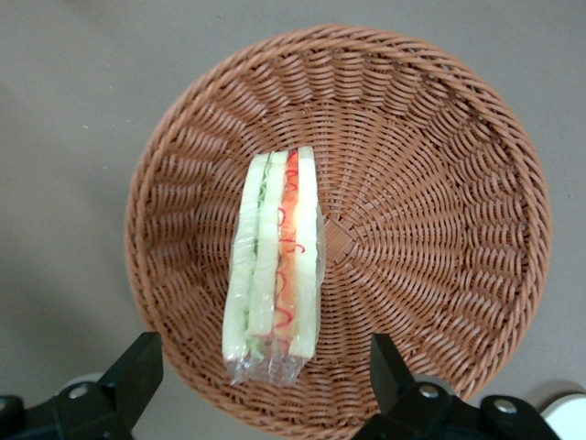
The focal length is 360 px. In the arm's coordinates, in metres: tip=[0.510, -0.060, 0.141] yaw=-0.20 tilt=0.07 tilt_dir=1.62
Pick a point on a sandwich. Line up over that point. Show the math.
Sandwich: at (274, 266)
Where the gripper would land: (271, 325)
Gap right in the image: about 0.001 m
Gap up in the image: about 0.027 m
Image right, in the arm's axes = (cos(yaw), sin(yaw)) = (cos(-0.20), sin(-0.20)) = (0.980, -0.199)
Image up, in the arm's axes = (-sin(yaw), cos(yaw)) = (0.199, 0.980)
Move = gap right * image right + gap up * image up = 0.001 * (0.980, -0.199) + 0.027 * (0.199, 0.980) = (0.006, 0.026) m
Goal = tip + move = (0.510, -0.060) + (0.006, 0.026) = (0.516, -0.034) m
Distance to move = sqrt(0.006^2 + 0.026^2) = 0.027 m
Lined up before the move (within 0.02 m)? 0.027 >= 0.02, so no
